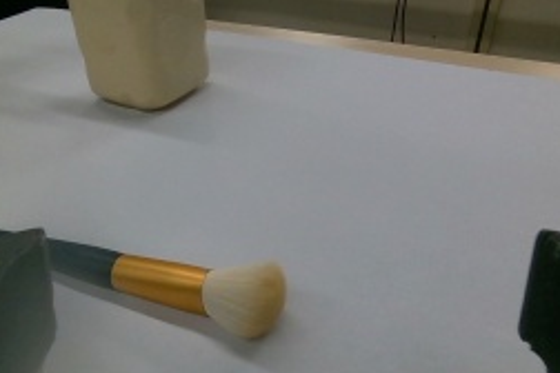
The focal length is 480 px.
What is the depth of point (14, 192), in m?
0.294
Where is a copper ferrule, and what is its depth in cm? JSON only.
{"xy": [158, 280], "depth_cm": 20.4}
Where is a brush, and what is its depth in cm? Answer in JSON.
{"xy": [236, 294], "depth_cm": 18.4}
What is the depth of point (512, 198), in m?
0.260
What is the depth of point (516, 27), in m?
1.298
